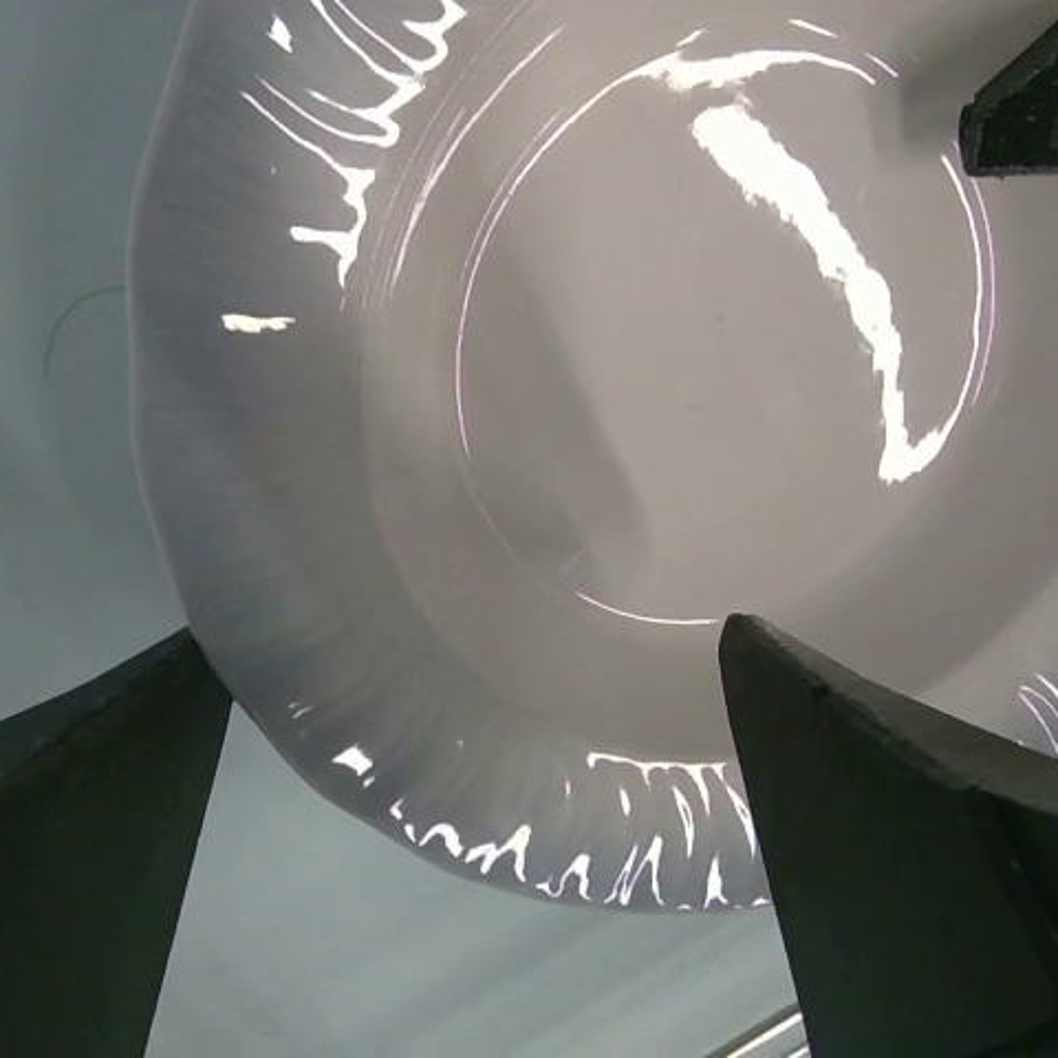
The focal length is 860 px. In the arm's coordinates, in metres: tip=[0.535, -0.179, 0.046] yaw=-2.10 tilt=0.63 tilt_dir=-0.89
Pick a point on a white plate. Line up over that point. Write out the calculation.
White plate: at (657, 375)
Spot straight below the gripper: (463, 615)
Offset right in the image ~ 0.043 m
Offset up in the image ~ 0.040 m
Image right, in the arm's axes = (cos(yaw), sin(yaw)) = (cos(-2.10), sin(-2.10)) = (-0.505, -0.863)
Image up, in the arm's axes = (-sin(yaw), cos(yaw)) = (0.863, -0.505)
Move = offset right * image right + offset up * image up = 0.043 * (-0.505, -0.863) + 0.040 * (0.863, -0.505) = (0.013, -0.057) m
New position = tip + move = (0.535, -0.179) + (0.013, -0.057) = (0.548, -0.236) m
Length of the move = sqrt(0.013**2 + (-0.057)**2) = 0.058 m
Lined up before moving (within 0.02 m)? 0.058 >= 0.02, so no
